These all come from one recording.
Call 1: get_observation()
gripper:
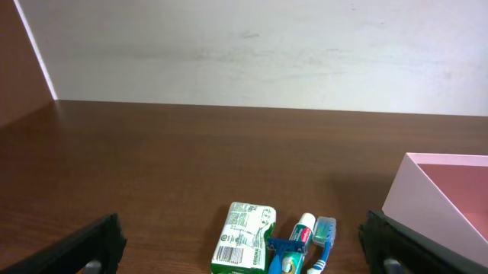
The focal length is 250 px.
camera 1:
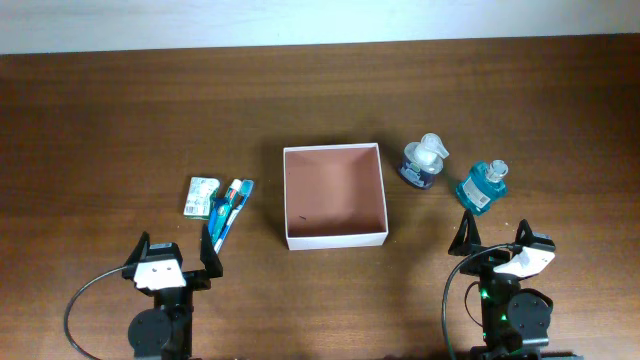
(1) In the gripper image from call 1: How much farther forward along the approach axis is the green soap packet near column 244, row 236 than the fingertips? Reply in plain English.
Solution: Around 114 mm to go.
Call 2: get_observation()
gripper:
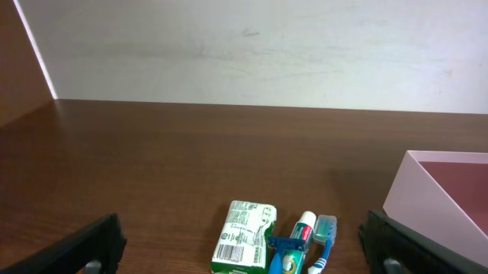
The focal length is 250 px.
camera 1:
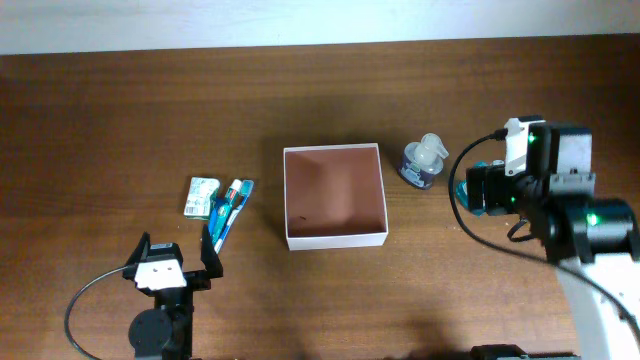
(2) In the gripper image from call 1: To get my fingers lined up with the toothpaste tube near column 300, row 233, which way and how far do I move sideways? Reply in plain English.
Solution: For the toothpaste tube near column 300, row 233: 63 mm right.
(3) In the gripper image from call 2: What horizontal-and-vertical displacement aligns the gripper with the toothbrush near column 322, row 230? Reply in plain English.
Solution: Roughly 90 mm right and 147 mm down.
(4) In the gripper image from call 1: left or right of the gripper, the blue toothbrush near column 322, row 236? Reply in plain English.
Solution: right
